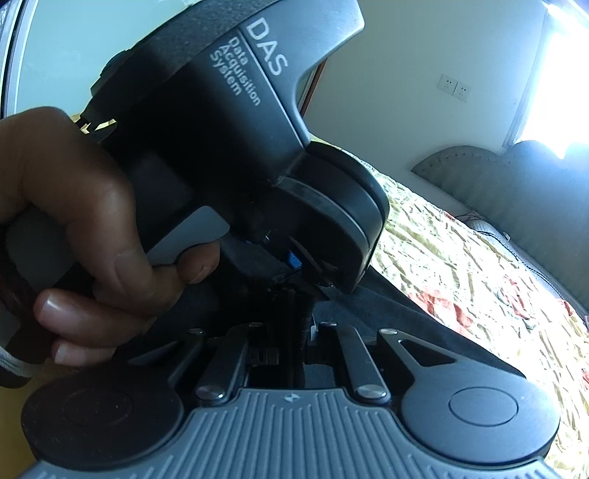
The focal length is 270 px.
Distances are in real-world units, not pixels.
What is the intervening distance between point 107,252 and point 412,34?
1786 mm

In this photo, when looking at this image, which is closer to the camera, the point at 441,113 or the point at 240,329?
the point at 240,329

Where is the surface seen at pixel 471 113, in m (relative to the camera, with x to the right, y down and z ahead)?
(0.940, -0.743, 1.095)

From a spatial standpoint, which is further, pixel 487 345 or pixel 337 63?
pixel 337 63

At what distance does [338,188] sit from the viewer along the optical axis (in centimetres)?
8.3

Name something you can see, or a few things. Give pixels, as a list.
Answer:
- pants (386, 305)
- bright window (559, 73)

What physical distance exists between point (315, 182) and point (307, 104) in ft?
5.73

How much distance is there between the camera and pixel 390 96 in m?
1.31

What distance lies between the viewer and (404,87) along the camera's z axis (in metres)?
1.25

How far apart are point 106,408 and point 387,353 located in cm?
7.9

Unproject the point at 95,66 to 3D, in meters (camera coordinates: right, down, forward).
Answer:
(-0.660, -0.616, 0.560)

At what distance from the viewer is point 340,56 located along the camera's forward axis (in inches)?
53.62

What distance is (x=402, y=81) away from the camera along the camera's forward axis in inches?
48.91

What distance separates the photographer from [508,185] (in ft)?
3.48

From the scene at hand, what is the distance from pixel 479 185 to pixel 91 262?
1.54 m

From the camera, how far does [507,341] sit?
0.28 metres

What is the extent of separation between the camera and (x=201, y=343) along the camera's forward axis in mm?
79
